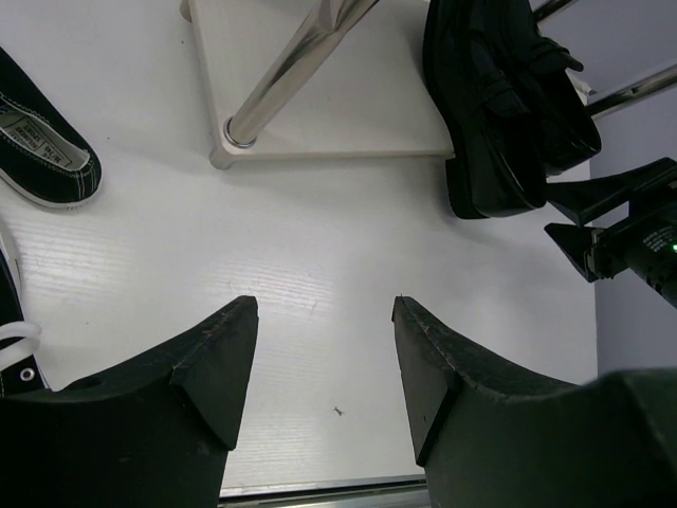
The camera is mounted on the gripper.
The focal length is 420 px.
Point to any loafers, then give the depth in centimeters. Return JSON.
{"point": [497, 105], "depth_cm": 45}
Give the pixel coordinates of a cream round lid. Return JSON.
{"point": null}
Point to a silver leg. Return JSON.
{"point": [286, 69]}
